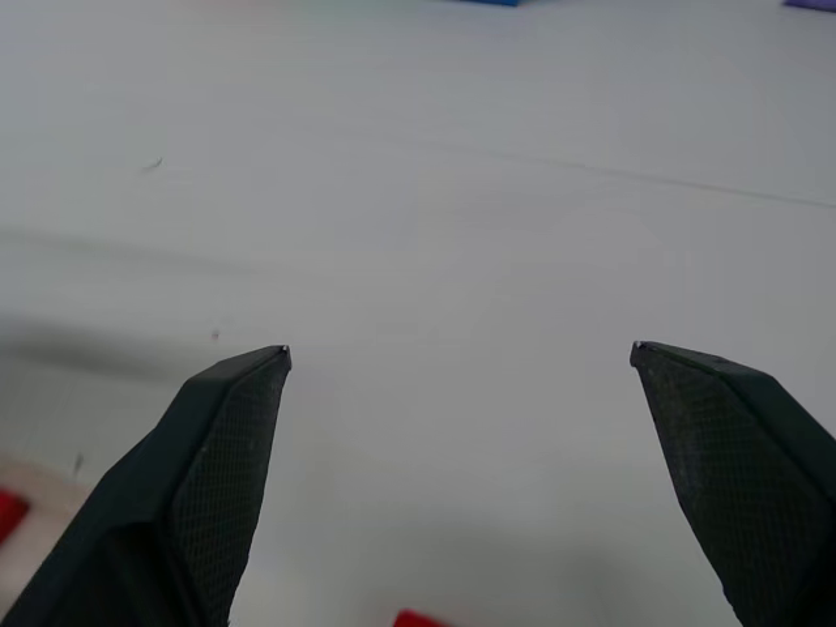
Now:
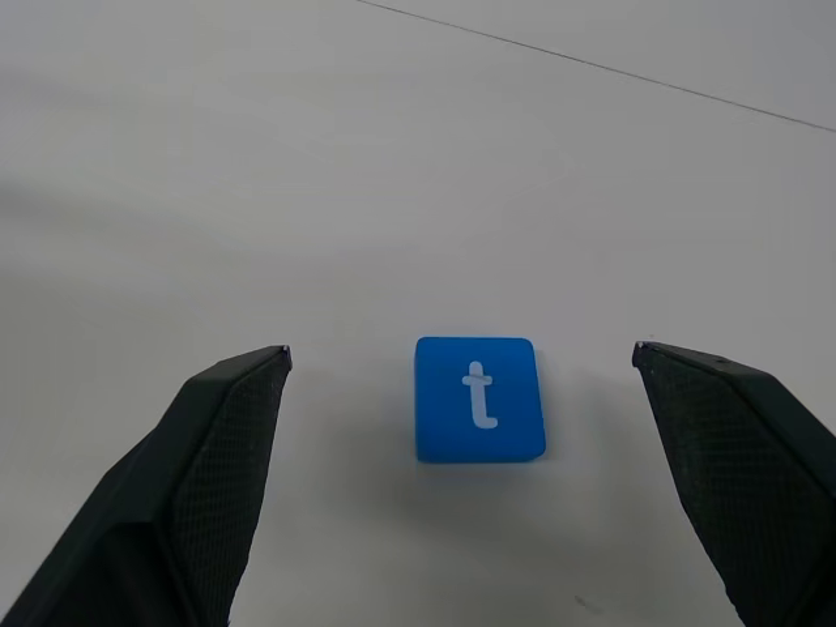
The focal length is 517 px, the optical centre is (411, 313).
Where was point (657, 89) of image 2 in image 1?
[771, 188]
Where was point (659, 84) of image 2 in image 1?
[770, 184]
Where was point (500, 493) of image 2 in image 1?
hidden
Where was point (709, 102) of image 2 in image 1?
[812, 193]
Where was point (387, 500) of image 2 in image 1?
hidden
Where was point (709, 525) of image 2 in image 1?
on the gripper
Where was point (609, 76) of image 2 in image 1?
[733, 183]
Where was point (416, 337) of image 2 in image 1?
hidden
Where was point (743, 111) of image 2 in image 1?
out of view
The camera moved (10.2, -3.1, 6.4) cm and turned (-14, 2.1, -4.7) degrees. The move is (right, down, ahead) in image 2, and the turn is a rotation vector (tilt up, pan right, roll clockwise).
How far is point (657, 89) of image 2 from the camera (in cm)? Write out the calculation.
Same point in image 1: (771, 188)
Lens distortion: small
Corrected for the turn = (771, 188) rotated by (14, -2.1, 4.7) degrees = (788, 81)
Parallax in x = 788 - 657 = 131 px
Pixels from centre = 788 - 411 = 377 px
Depth = (focal length * move right - pixels from centre * move ahead) / parallax = (517 * 10.2 - 377 * 6.4) / 131 = (5273.4 - 2412.8) / 131 = 2860.6 / 131 = 21.8 cm
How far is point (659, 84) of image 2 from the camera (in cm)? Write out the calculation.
Same point in image 1: (770, 184)
Lens distortion: small
Corrected for the turn = (770, 184) rotated by (14, -2.1, 4.7) degrees = (788, 76)
Parallax in x = 788 - 659 = 129 px
Pixels from centre = 788 - 411 = 377 px
Depth = (focal length * move right - pixels from centre * move ahead) / parallax = (517 * 10.2 - 377 * 6.4) / 129 = (5273.4 - 2412.8) / 129 = 2860.6 / 129 = 22.2 cm
